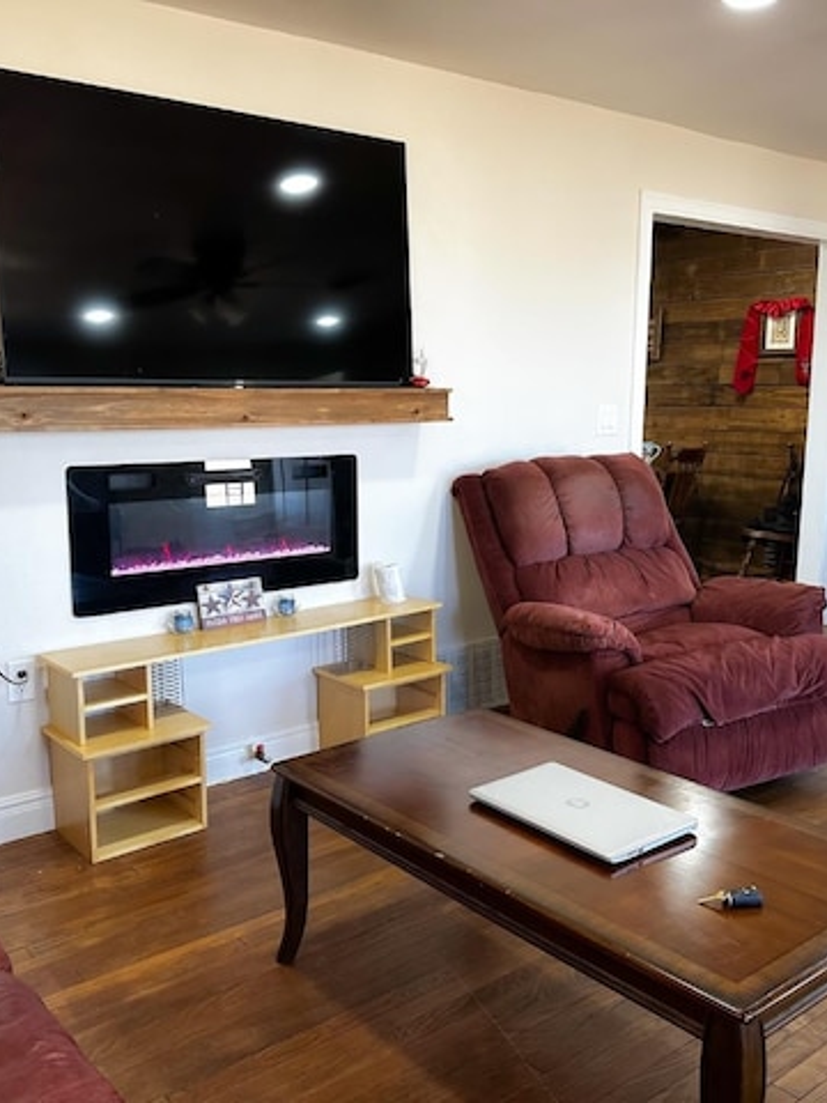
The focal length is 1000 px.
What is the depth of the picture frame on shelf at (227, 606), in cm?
322.7
